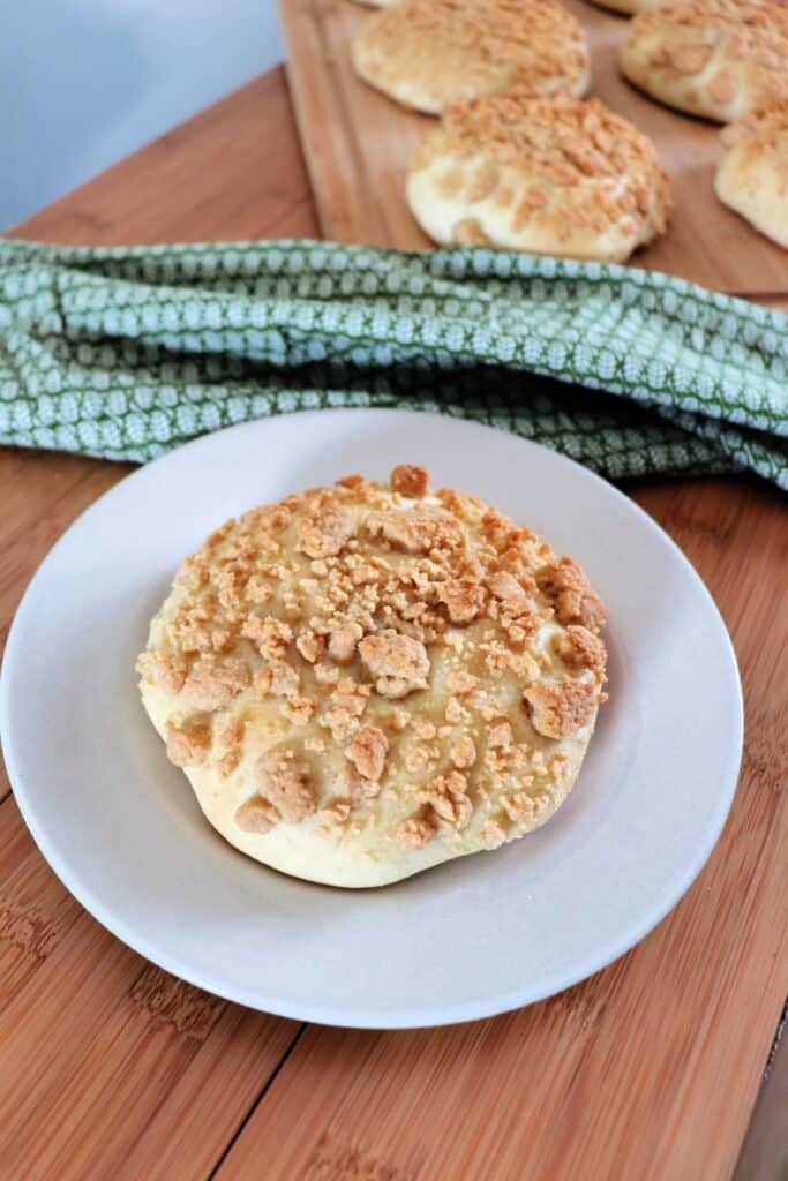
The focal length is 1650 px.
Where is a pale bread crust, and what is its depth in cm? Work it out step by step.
Position in the image: (411, 708)
Endpoints: (142, 694), (602, 670)
Size in the image = √((602 − 142)² + (694 − 670)²) = 461 px
Actual size ≈ 11.4 cm
Depth = focal length × actual size ÷ size in the image = 1650 × 11.4 ÷ 461 = 40.8 cm
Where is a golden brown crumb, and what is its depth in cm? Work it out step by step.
Position in the image: (572, 594)
Endpoints: (547, 564), (599, 627)
Size in the image = √((599 − 547)² + (627 − 564)²) = 82 px
Actual size ≈ 2.1 cm
Depth = focal length × actual size ÷ size in the image = 1650 × 2.1 ÷ 82 = 42.3 cm
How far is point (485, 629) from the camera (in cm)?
41.7
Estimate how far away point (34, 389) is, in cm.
52.0
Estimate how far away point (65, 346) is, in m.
0.542
